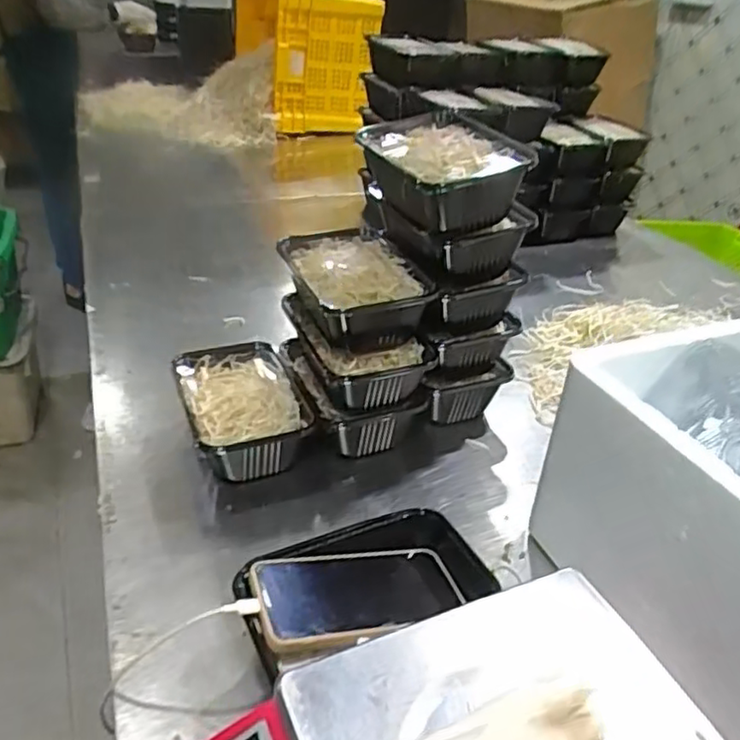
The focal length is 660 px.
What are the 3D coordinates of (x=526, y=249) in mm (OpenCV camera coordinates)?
(287, -222, 1202)

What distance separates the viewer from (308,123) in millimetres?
1830

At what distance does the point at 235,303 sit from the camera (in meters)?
0.980

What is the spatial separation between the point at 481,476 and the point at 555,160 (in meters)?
0.680

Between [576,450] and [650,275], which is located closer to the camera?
[576,450]

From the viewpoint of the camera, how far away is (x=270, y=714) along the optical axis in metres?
0.388

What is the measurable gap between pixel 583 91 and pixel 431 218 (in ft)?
2.860

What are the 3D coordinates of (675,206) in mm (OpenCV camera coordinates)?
(1090, -584, 2339)

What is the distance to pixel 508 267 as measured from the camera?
2.258ft

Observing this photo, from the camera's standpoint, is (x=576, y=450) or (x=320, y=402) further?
(x=320, y=402)

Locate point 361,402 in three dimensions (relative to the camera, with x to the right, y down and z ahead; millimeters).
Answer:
(-8, 34, 670)

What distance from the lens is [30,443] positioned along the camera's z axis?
197.2 centimetres

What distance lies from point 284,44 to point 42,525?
1.392 meters

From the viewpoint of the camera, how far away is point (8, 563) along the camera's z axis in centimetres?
164.3

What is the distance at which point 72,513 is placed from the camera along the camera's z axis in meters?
1.771

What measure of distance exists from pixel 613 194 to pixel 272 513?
934 millimetres

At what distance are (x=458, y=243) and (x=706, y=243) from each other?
1302 mm

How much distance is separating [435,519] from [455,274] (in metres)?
0.252

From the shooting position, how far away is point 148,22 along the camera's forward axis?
8.091 ft

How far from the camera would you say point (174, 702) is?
18.84 inches

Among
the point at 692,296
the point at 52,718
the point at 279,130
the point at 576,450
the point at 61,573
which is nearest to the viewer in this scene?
the point at 576,450

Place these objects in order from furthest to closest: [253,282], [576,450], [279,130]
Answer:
[279,130], [253,282], [576,450]

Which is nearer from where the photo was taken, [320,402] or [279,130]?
[320,402]
